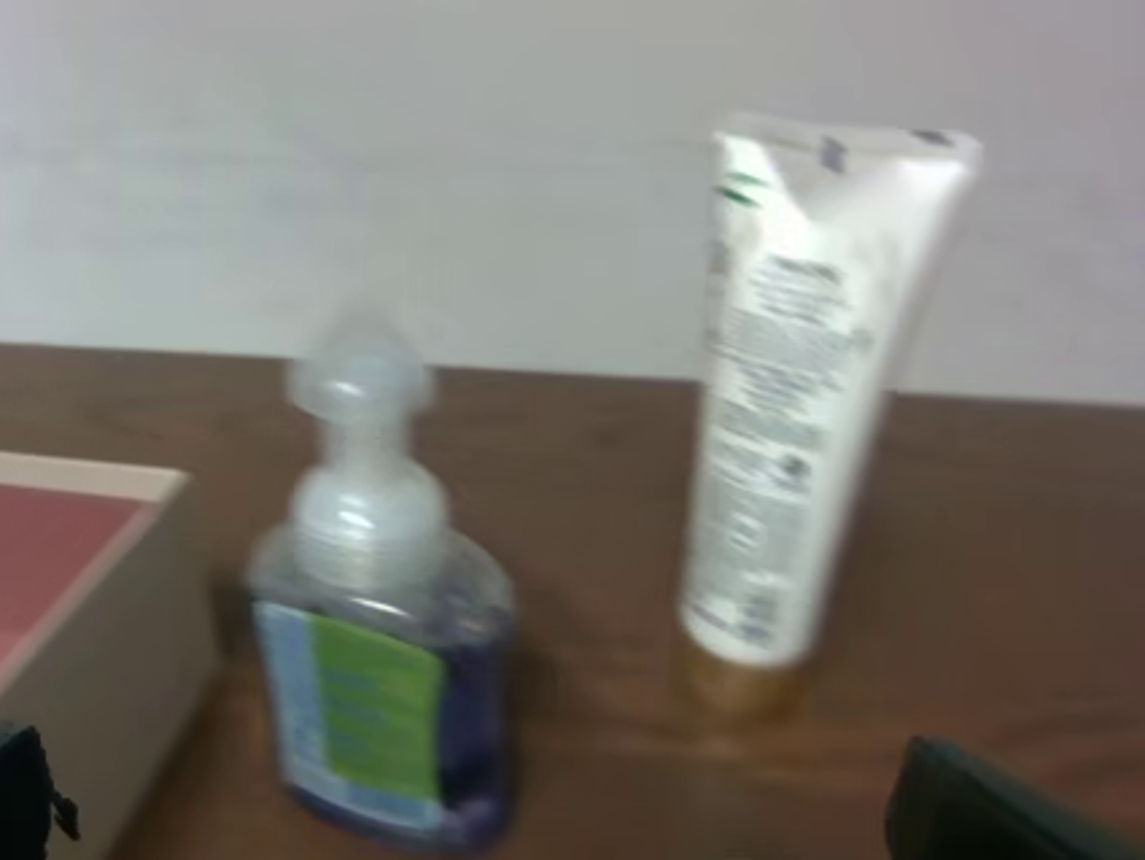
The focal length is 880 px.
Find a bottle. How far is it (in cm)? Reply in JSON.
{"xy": [386, 597], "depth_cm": 23.2}
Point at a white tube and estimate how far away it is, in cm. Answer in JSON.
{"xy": [839, 198], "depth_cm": 25.0}
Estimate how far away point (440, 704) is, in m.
0.244
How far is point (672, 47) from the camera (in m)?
0.503
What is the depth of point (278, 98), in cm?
55.2
